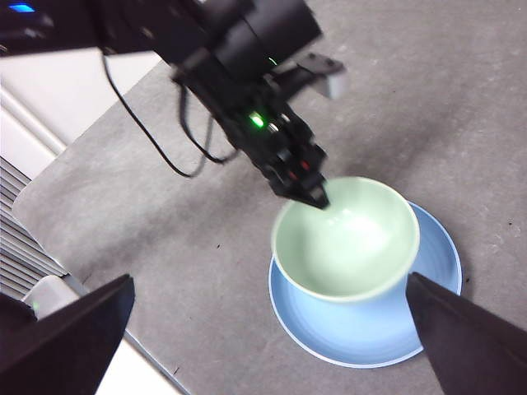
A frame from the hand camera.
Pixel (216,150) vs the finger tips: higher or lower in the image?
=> higher
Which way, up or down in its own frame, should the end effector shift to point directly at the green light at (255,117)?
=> up
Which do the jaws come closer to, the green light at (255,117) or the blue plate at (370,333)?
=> the green light
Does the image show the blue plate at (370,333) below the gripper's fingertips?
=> yes
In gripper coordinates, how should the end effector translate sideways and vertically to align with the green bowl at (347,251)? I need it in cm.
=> right 7.8 cm, down 11.8 cm
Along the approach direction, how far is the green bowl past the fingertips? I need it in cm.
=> 22.9 cm
